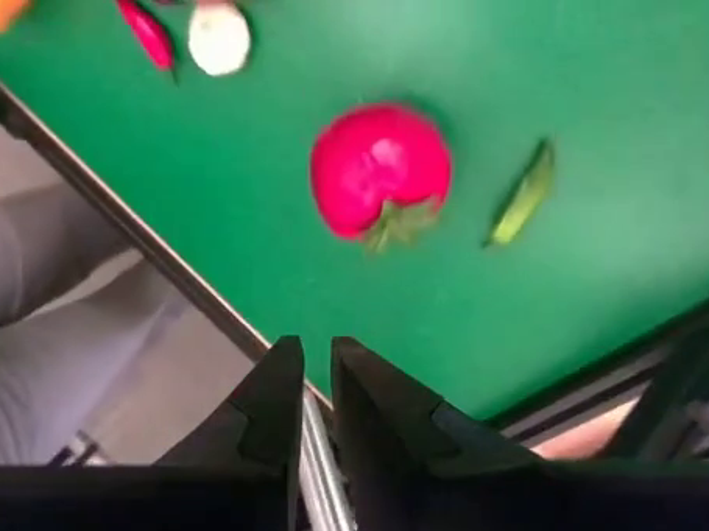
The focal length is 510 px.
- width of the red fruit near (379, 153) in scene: 6.5 cm.
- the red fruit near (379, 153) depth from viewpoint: 22.9 cm.
